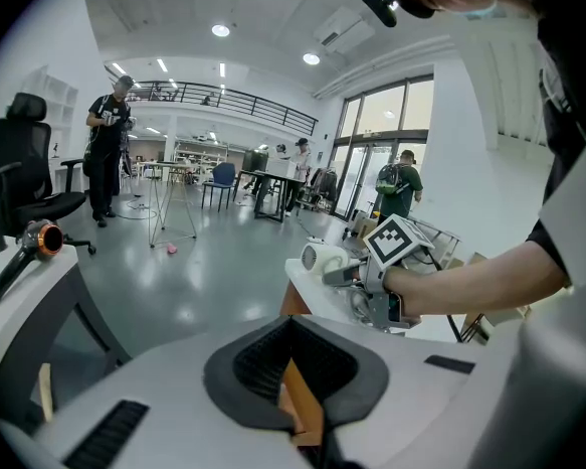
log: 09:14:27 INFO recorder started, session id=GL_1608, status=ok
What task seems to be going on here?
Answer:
Working with hand-held grippers at a table
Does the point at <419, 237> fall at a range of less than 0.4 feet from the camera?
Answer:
no
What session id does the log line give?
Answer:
GL_1608
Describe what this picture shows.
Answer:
A wide-angle view of a bright, open indoor workspace with a grey floor, several people standing around, tables and chairs, and an arm on the right holding a device with a black-and-white square marker.
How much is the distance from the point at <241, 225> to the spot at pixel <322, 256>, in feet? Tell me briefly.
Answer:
My estimate is 5.8 feet.
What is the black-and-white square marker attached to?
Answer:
The device held in the hand on the right
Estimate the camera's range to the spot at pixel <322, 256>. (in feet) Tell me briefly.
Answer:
Close to 1.1 feet.
